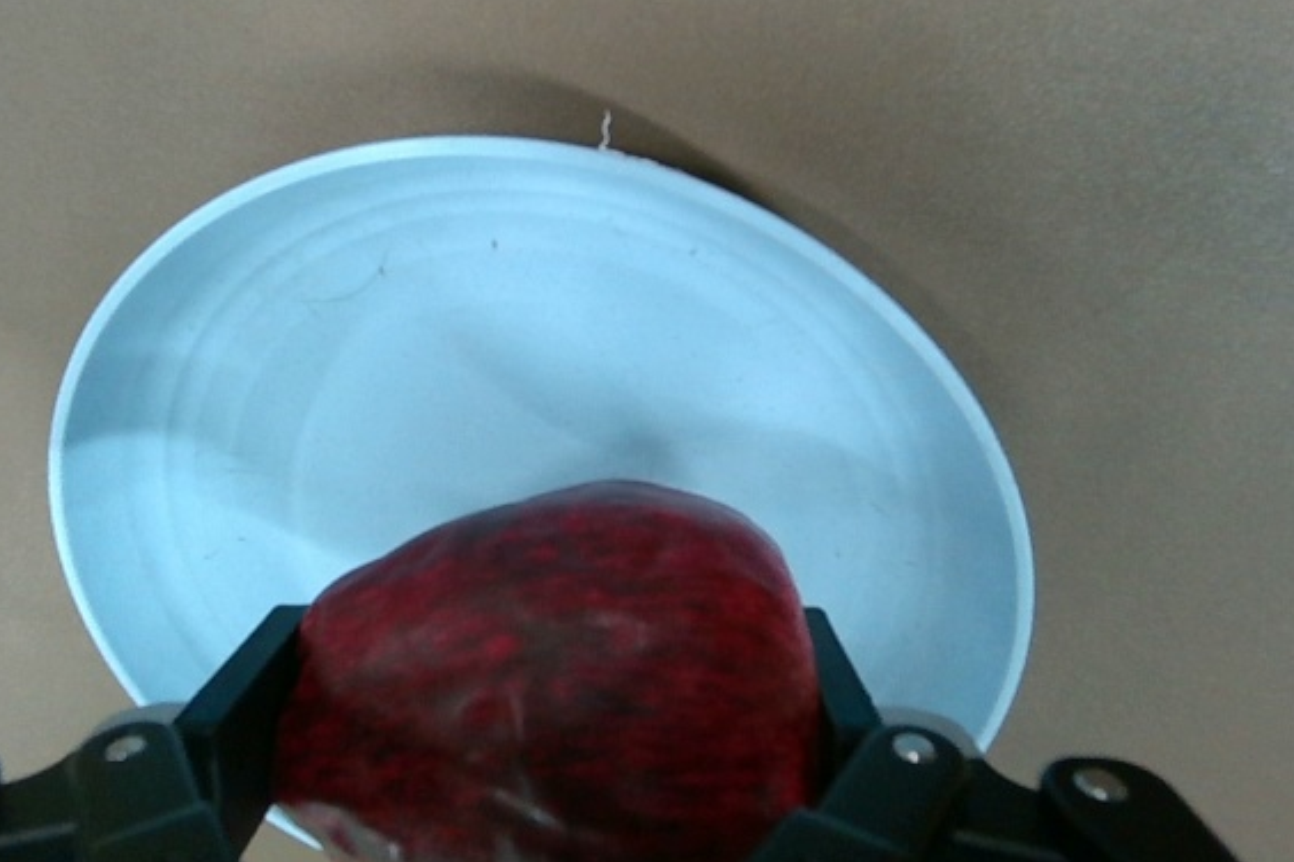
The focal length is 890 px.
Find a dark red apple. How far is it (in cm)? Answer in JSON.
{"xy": [567, 682], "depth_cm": 11.7}
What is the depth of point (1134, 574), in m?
0.190
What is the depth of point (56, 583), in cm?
23.3
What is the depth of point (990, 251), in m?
0.163
